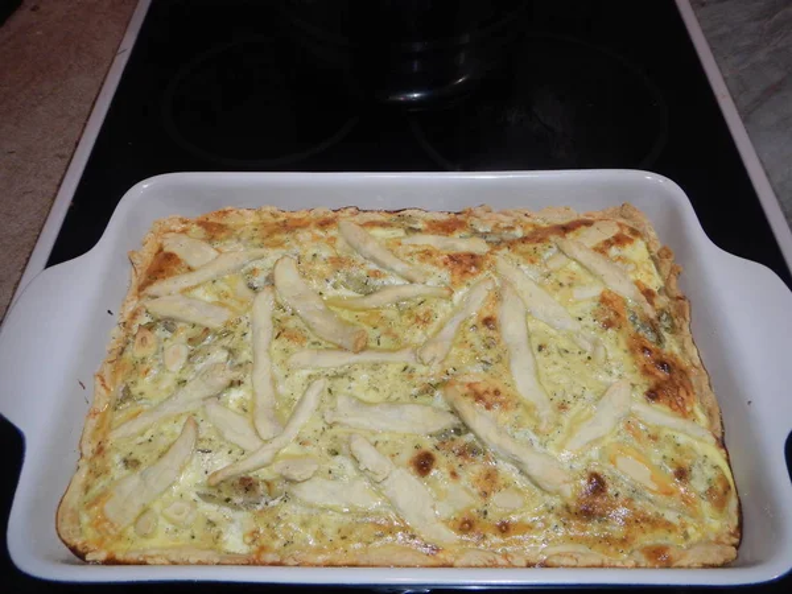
### distance from the burner ring on cooktop at (552,114) to the spot at (367,403) in inches? Number only.
10.5

### What's the depth to the burner ring on cooktop at (552,114) in inches? Number only.
25.6

### What's the camera's distance to the spot at (221,430) in inches? Number only.
19.1

### How far away from the viewer does the spot at (367,403) sit in inches? Number only.
19.4

### Answer this for the image: the spot at (499,444) closer to the camera than the spot at (341,252)?
yes

### The spot at (221,430) is how far from the spot at (341,252) in inches? Number only.
4.9

